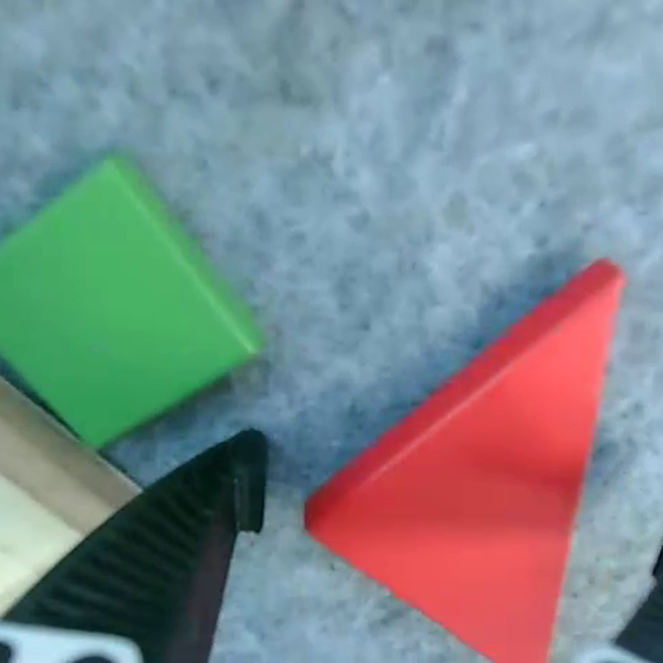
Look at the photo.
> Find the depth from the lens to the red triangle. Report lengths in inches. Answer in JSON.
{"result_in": 4.2}
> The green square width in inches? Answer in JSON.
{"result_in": 1.4}
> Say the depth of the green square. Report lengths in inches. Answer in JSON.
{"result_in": 3.6}
